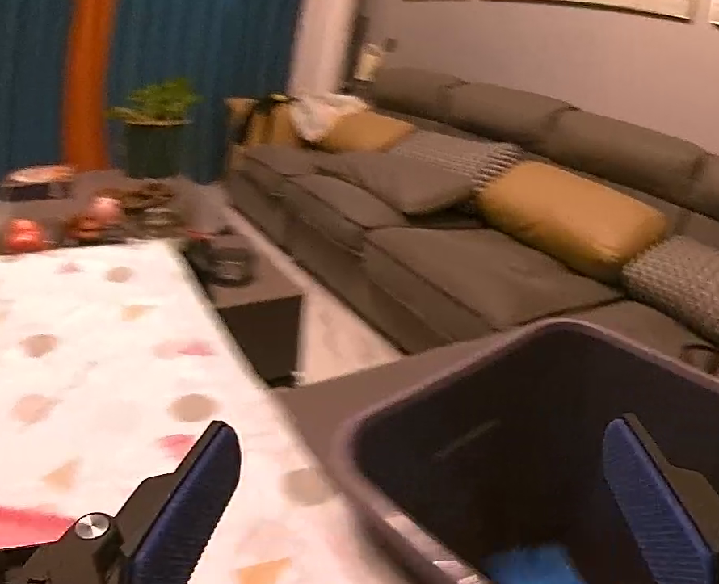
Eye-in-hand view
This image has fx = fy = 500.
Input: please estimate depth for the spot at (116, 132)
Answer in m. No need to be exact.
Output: 2.7
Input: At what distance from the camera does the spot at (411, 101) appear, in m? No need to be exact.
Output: 2.5
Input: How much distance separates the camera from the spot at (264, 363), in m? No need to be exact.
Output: 1.0
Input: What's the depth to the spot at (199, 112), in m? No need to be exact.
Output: 3.0
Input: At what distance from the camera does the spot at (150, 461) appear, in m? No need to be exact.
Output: 0.3
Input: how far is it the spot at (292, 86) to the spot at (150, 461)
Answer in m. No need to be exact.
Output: 3.3
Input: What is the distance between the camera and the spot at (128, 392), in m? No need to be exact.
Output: 0.3
